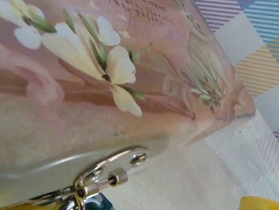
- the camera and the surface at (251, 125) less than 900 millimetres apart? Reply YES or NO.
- YES
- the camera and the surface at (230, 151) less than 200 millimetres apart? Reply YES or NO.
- NO
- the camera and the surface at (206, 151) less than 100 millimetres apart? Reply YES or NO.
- NO
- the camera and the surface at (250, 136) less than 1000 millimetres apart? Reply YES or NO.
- YES
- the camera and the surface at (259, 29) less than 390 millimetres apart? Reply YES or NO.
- NO
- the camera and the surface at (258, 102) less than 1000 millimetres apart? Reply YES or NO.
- YES
